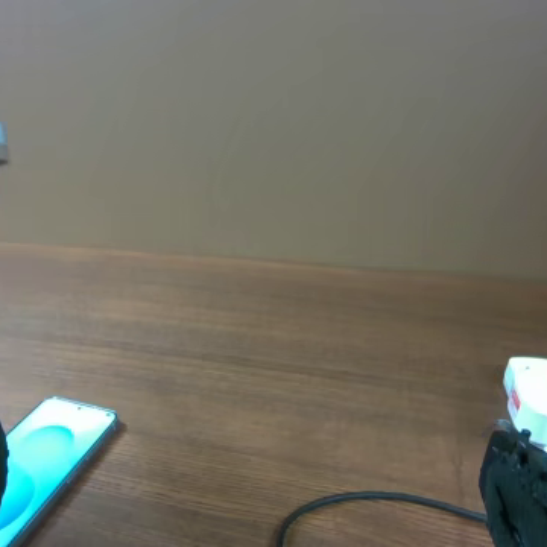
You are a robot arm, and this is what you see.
In this image, how far are the gripper's fingertips from the phone located at x=56, y=439 in centimeters? Number only.
=> 30.1
